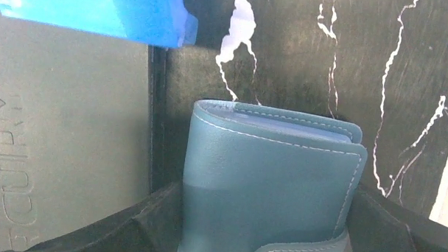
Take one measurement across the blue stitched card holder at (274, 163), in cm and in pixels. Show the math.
True size ~ 6.7 cm
Edge pixels: (183, 207), (346, 232)
Size in pixels = sqrt((346 - 183)**2 + (232 - 207)**2) = 165 px
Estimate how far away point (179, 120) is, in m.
0.143
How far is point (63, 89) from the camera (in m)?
0.111
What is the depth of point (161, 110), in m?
0.139
